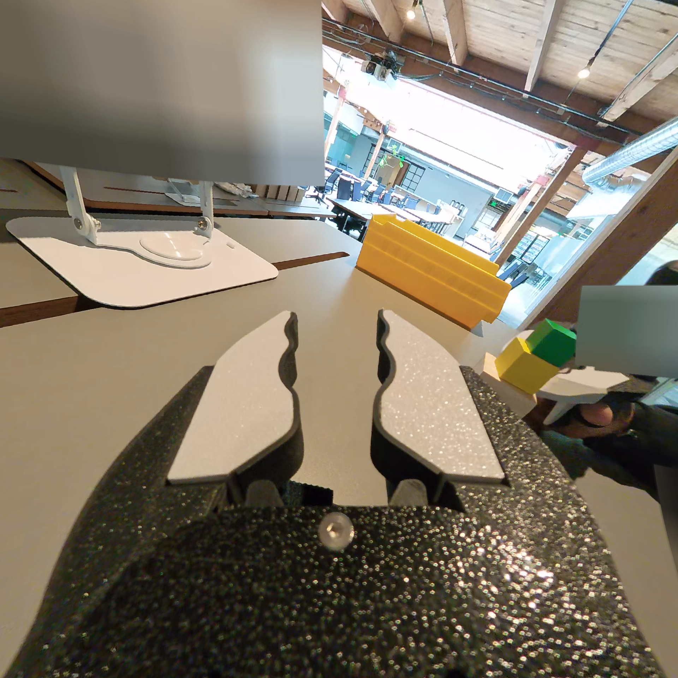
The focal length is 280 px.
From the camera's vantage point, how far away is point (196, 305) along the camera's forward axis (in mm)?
275

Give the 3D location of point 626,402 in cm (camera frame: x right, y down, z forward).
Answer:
(25.3, 5.6, 25.0)

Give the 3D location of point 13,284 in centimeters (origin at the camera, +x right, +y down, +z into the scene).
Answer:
(-24.0, -4.0, 21.0)

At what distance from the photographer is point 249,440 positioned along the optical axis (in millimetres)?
70

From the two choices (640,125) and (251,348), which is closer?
(251,348)

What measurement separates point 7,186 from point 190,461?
1.820 m

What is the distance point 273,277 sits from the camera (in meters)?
0.381

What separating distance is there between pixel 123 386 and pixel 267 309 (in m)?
0.163

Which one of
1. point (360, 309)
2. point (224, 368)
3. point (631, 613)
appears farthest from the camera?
point (360, 309)

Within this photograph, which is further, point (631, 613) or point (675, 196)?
point (675, 196)

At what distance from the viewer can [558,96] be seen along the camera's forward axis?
174.09 inches

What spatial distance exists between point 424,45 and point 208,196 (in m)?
6.986

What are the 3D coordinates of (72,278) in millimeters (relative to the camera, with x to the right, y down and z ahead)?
(-219, -50, 234)

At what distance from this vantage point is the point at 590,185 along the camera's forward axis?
16.335 ft

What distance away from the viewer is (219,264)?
1.156 feet

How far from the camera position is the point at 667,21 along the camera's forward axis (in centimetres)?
267.4

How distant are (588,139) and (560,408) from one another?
6.396 meters

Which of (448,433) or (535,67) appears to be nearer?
(448,433)

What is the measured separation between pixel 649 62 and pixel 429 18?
2985mm

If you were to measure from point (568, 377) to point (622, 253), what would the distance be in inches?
67.10

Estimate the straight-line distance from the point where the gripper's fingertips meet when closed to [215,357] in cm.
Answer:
13.5

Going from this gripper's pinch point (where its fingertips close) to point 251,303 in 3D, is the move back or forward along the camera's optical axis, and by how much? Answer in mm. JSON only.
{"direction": "forward", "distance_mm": 173}

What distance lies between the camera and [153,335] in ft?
0.734

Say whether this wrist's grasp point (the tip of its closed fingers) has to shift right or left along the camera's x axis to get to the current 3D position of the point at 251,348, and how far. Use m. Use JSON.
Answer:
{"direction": "left", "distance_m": 0.031}

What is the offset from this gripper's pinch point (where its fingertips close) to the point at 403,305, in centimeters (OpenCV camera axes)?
(11.4, -5.0, 36.0)

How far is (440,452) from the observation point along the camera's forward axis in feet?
0.222

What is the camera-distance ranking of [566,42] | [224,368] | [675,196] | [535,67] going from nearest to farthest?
[224,368] < [675,196] < [566,42] < [535,67]
